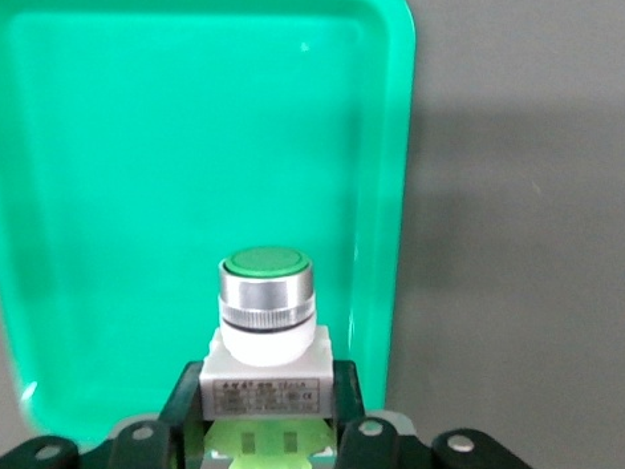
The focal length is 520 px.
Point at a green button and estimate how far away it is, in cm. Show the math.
Position in the image: (271, 262)
Opposite edges: (226, 263), (309, 263)
Apparent size = 309 - 226 = 83 px
Physical size ≈ 2.4 cm
Distance = focal length · physical size / apparent size = 520 · 2.4 / 83 = 15.0 cm
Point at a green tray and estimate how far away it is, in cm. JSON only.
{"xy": [162, 120], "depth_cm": 32.6}
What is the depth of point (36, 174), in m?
0.342
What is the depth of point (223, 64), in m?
0.311
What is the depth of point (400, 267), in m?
0.355
